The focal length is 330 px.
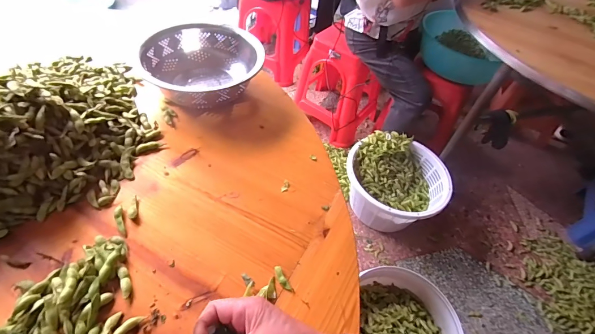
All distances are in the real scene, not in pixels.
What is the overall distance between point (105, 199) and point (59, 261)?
0.327 feet

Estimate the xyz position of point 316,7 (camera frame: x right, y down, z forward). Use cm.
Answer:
(11.7, -103.5, 209.9)

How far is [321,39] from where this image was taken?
4.832 feet

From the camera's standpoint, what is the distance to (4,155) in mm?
417

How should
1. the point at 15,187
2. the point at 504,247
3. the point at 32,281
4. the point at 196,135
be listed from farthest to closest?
1. the point at 504,247
2. the point at 196,135
3. the point at 15,187
4. the point at 32,281

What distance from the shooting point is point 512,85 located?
5.872 feet

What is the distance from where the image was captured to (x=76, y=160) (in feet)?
1.593

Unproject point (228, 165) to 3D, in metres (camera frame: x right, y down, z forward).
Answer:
(-0.118, -0.002, 0.554)

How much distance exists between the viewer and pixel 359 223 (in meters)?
1.408

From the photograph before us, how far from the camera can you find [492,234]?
59.91 inches

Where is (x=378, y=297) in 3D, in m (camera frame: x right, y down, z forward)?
(0.221, 0.359, 0.914)

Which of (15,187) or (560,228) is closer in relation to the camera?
(15,187)

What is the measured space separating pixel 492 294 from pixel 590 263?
22.24 inches

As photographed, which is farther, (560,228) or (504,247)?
(560,228)

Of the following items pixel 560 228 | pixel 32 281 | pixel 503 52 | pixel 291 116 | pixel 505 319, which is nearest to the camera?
pixel 32 281

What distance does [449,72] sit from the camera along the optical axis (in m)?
1.449

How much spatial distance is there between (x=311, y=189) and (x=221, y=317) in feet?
0.858

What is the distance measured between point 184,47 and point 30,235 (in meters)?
0.417

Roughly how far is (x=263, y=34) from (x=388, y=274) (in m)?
1.818

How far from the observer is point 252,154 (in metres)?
0.579

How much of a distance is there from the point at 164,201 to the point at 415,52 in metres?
1.323

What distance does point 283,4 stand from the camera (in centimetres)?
166.2

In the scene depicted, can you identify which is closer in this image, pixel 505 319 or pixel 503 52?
pixel 503 52
